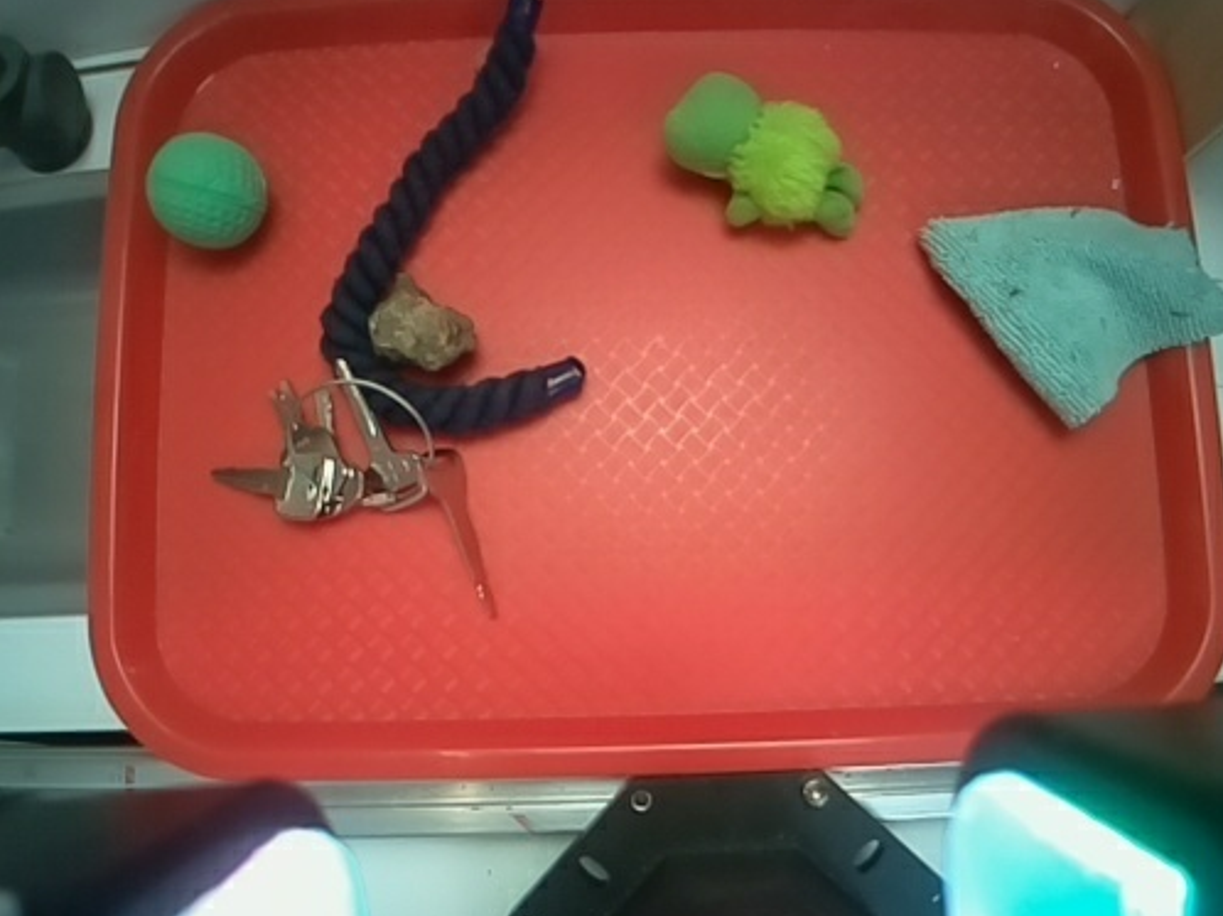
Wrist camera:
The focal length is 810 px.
(1) If I drag the green plush toy straight away from the green ball, which way does it move in the image, right or left?
[A] right
[B] left
Solution: A
(2) If a plate must go to the right of both the green ball and the brown rock in the image, which one must it go beside, the brown rock or the green ball?
[A] the green ball
[B] the brown rock
Solution: B
(3) From which side should air be blown at the brown rock to move it toward the photo's middle, left or right?
[A] right
[B] left
Solution: B
(4) Of the right or left border of the picture, which does the blue cloth @ 1084,305 sit away from?
[A] right
[B] left
Solution: B
